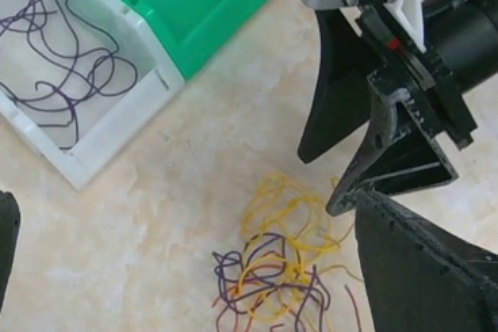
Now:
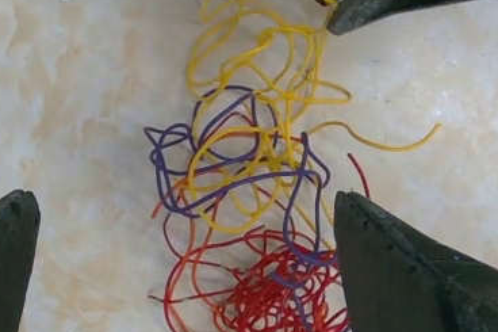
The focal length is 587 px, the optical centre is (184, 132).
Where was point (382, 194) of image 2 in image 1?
[371, 322]
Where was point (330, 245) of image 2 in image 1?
out of view
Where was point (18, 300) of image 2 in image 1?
on the gripper
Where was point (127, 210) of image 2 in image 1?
[192, 308]
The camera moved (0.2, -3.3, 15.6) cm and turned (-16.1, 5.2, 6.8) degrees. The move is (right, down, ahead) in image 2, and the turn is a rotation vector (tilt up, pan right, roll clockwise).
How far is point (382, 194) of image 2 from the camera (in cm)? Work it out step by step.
Same point in image 1: (371, 322)
Lens distortion: small
Corrected for the turn = (371, 322) rotated by (16.1, -5.2, -6.8) degrees = (317, 130)
Parallax in x = 317 - 382 = -65 px
Pixels from centre = 317 - 184 = 133 px
Depth = (focal length * move right - pixels from centre * move ahead) / parallax = (587 * 0.2 - 133 * 15.6) / (-65) = (117.4 - 2074.8) / (-65) = -1957.4 / (-65) = 30.1 cm
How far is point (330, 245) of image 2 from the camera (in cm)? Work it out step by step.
Same point in image 1: out of view, so can't triangulate
Depth by eye: about 29.8 cm
